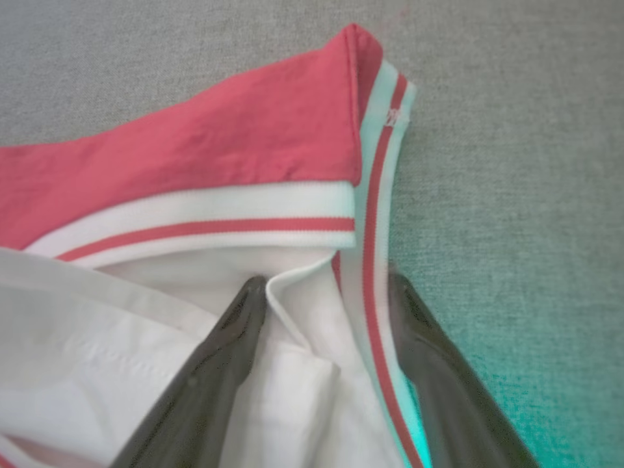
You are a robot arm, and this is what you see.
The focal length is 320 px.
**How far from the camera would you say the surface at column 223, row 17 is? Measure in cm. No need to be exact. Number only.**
16

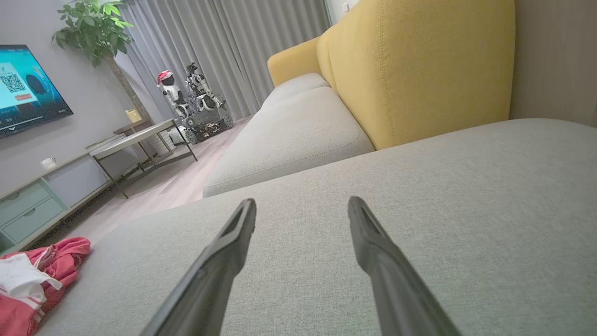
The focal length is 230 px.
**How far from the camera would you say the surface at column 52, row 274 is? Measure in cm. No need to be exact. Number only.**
40

